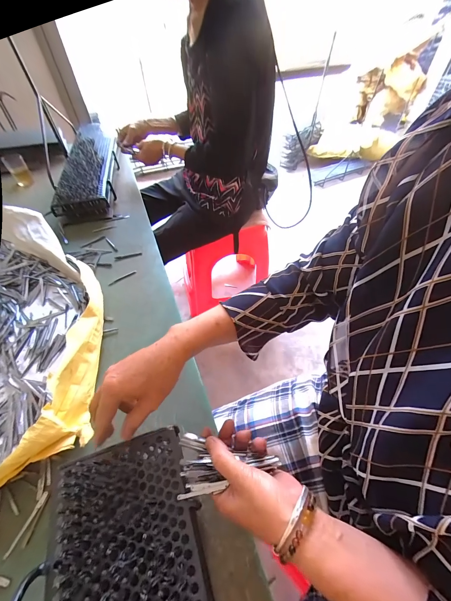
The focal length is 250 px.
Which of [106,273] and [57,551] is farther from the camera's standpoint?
[106,273]

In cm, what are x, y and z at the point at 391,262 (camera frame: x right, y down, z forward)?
(14.8, -3.4, 22.7)

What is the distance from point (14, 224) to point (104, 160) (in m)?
0.361

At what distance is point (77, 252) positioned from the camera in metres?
0.651

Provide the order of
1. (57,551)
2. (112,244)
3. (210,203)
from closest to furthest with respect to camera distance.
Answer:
(57,551), (112,244), (210,203)

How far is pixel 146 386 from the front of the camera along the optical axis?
0.891ft

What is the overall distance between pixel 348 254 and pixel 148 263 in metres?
0.478

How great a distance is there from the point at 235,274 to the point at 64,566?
4.288 ft

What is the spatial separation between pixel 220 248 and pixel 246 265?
60.1 centimetres

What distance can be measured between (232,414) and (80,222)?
671 millimetres

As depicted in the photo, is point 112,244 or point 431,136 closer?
point 431,136

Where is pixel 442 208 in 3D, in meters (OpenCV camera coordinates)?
(0.160, -0.068, 0.187)

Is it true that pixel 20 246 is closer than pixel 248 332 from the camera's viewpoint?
No

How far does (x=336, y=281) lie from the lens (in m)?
0.304

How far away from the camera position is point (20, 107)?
4.163 ft

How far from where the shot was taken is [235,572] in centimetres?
29.0

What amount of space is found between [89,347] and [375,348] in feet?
1.401

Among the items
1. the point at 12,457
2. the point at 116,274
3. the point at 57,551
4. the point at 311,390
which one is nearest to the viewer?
the point at 57,551

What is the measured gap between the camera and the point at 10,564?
0.298 metres

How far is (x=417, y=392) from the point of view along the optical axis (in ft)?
0.674

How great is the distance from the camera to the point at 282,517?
222 millimetres

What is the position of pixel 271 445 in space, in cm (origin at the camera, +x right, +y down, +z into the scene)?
(7.1, 22.6, 39.6)

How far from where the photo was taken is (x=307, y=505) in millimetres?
230
